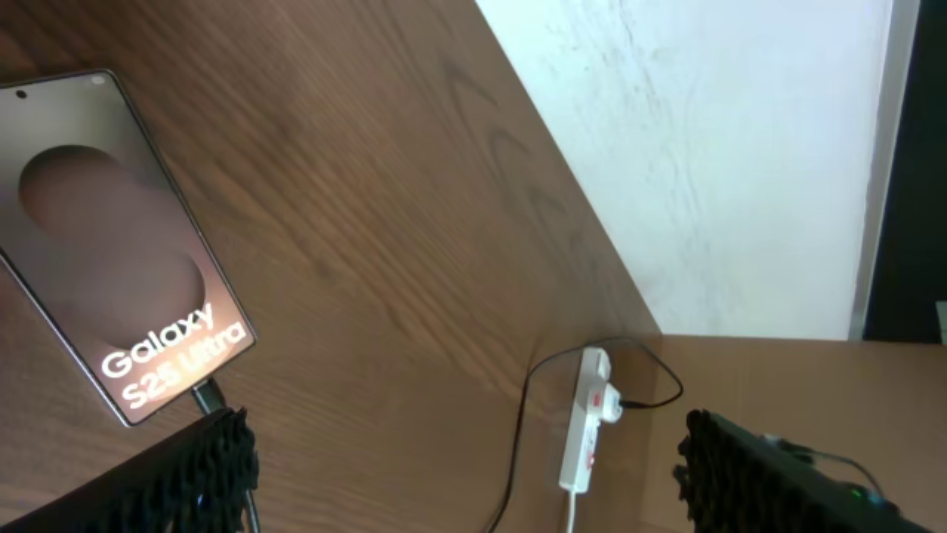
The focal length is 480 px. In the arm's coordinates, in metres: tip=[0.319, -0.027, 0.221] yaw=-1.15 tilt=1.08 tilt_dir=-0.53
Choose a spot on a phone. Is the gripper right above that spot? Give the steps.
Phone: pixel (110, 259)
Going straight down, the gripper lands at: (58, 357)
Offset right in the picture ≈ 0.013 m
Offset up in the picture ≈ 0.047 m
Picture right, in the arm's axes = (cos(yaw), sin(yaw)) = (cos(-1.15), sin(-1.15)) = (0.408, -0.913)
Picture up, in the arm's axes = (-sin(yaw), cos(yaw)) = (0.913, 0.408)
Move = offset right * picture right + offset up * picture up = 0.013 * (0.408, -0.913) + 0.047 * (0.913, 0.408) = (0.048, 0.007) m
Goal = tip + move = (0.319, -0.027) + (0.048, 0.007) = (0.367, -0.020) m
Length of the move = sqrt(0.048^2 + 0.007^2) = 0.049 m
Lined up (within 0.02 m)? 0.049 >= 0.02, so no
